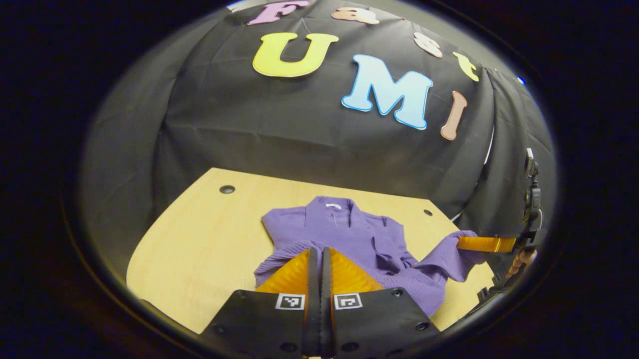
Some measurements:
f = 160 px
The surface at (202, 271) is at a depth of 21.9 centimeters.
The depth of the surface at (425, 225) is 54.3 centimeters.
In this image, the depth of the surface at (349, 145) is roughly 63.6 centimeters.
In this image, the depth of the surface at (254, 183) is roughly 61.7 centimeters.
